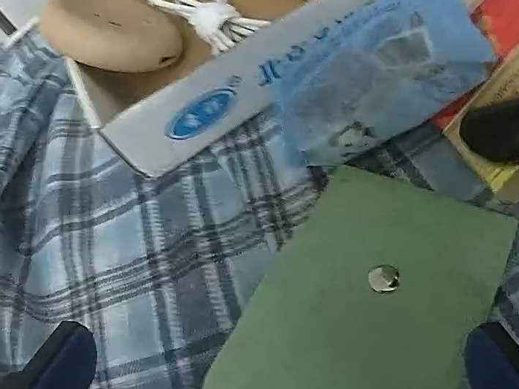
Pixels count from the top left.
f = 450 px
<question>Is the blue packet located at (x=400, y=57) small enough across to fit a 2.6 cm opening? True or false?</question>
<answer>false</answer>
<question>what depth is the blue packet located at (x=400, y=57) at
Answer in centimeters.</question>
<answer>12.7</answer>
